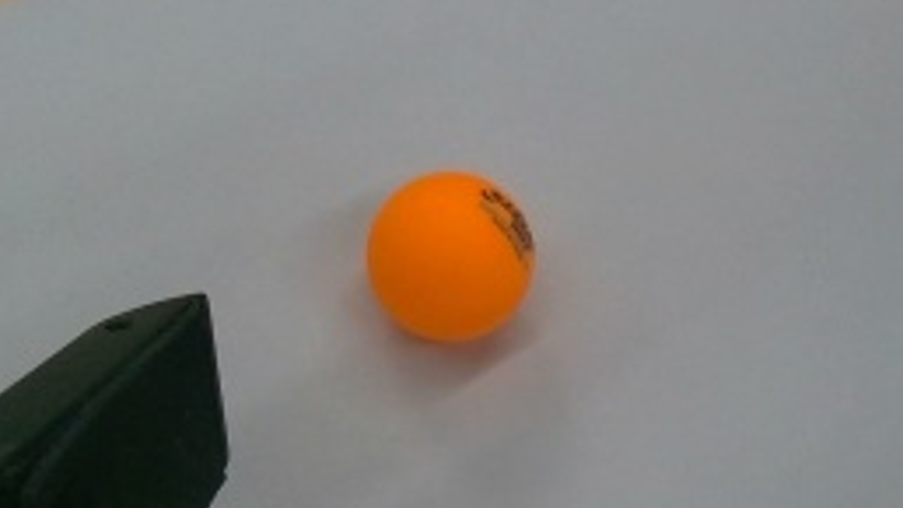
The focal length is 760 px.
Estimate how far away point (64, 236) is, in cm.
18.8
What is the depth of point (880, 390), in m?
0.213
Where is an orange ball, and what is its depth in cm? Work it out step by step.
Position in the image: (449, 236)
Opposite edges: (451, 173), (451, 341)
Apparent size = 341 - 173 = 168 px
True size ~ 3.9 cm
Depth = focal length * true size / apparent size = 760 * 3.9 / 168 = 17.6 cm
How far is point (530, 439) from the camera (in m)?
0.186
